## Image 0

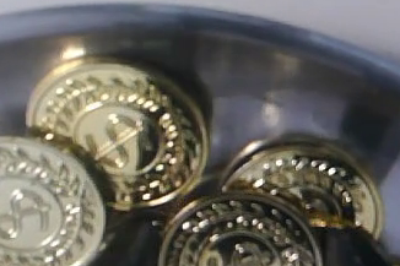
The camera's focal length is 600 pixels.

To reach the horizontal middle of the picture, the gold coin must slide right.
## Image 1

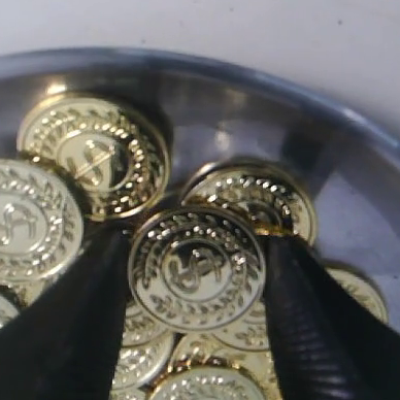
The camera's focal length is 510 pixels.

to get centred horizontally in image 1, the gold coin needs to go right.
